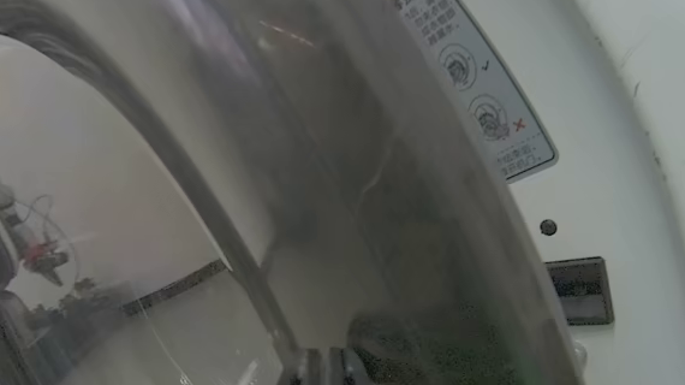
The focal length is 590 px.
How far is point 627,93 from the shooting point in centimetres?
14.8

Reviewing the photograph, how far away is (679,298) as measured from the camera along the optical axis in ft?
0.517

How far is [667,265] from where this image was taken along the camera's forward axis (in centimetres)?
15.7

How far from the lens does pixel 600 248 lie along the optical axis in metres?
0.167

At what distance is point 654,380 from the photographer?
169 millimetres

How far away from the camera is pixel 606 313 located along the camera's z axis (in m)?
0.171

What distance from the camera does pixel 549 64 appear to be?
0.159 m
